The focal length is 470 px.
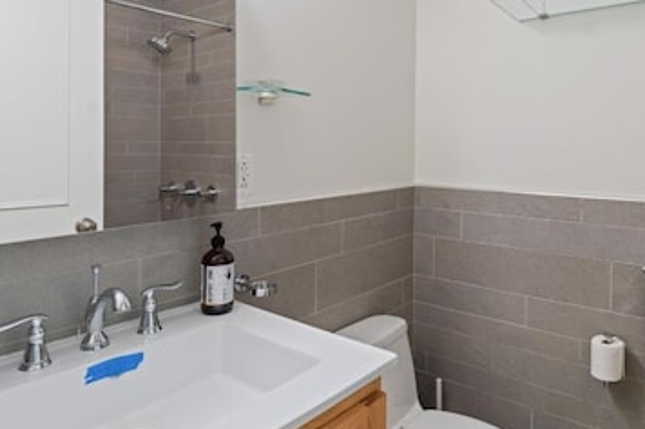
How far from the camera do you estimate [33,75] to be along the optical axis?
1052 millimetres

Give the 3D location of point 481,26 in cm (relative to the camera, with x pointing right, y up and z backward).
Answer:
(63, 74, -170)

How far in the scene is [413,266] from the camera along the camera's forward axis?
6.71 ft

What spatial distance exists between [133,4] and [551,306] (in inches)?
62.5

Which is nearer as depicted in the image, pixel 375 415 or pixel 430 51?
pixel 375 415

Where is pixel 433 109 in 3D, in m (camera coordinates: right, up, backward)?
(0.48, 0.45, -1.91)

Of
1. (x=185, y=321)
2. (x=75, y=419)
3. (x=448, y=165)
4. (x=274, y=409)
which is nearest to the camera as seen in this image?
(x=274, y=409)

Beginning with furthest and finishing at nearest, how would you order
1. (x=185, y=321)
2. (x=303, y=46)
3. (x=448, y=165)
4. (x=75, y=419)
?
(x=448, y=165) > (x=303, y=46) > (x=185, y=321) > (x=75, y=419)

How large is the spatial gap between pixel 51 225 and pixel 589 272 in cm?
153

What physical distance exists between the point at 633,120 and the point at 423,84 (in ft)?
2.76

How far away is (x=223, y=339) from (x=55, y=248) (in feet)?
1.39

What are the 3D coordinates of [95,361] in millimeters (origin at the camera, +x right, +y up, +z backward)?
(-440, -283, -1090)

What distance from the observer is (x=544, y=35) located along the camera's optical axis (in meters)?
1.54

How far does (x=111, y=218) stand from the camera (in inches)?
46.5

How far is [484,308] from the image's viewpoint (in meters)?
1.83

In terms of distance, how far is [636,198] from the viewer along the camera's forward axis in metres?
1.40

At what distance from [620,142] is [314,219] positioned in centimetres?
106

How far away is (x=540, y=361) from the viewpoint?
1692 millimetres

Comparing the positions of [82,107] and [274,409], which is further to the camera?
[82,107]

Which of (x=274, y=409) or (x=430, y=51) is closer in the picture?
(x=274, y=409)

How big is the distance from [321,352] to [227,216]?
49cm

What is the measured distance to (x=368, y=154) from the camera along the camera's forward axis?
5.88 feet

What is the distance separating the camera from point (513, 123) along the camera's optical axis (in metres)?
1.67
